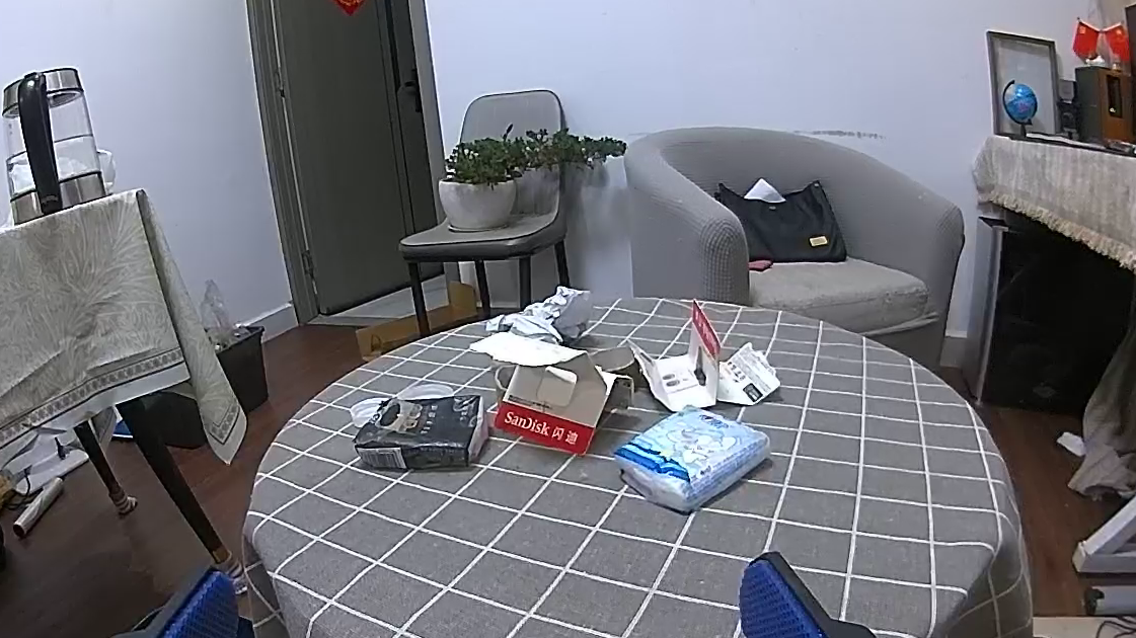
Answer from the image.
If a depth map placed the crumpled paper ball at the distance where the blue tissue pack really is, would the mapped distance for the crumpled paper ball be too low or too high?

too low

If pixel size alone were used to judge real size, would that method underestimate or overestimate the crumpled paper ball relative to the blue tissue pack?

underestimate

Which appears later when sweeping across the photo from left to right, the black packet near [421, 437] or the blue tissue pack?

the blue tissue pack

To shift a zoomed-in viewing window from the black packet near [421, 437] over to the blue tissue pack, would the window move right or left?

right

